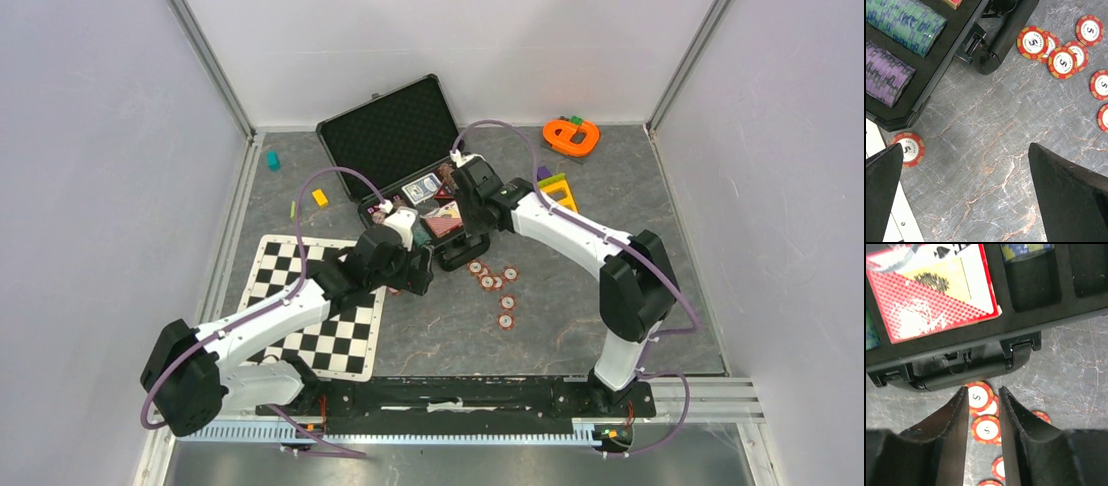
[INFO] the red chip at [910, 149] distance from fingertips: 11.5 centimeters
